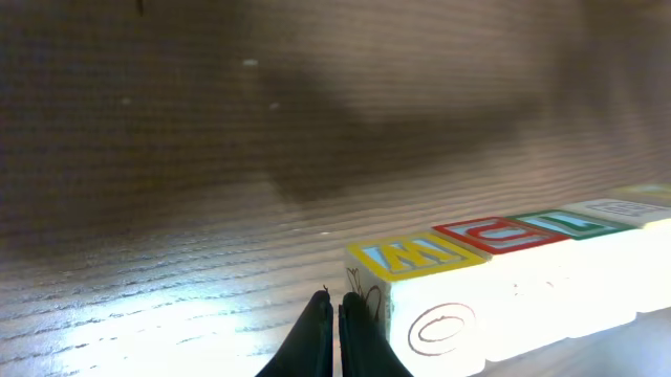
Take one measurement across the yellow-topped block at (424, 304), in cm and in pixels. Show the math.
True span ≈ 3.7 cm
Endpoints: (367, 304), (506, 304)
Span in pixels = 506 - 367 = 139 px
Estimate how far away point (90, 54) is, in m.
0.104
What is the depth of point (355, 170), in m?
0.155
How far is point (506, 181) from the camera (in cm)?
21.0
